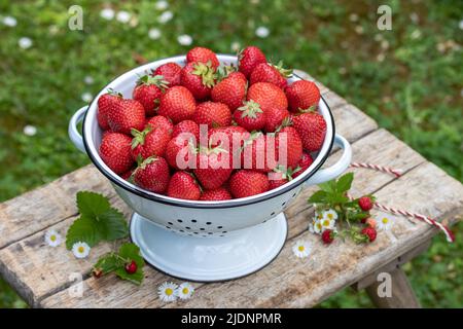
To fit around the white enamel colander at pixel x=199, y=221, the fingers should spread 22.5 centimeters.
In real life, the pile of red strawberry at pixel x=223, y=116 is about 20.0 centimeters long.
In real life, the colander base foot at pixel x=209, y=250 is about 13.7 centimeters long.
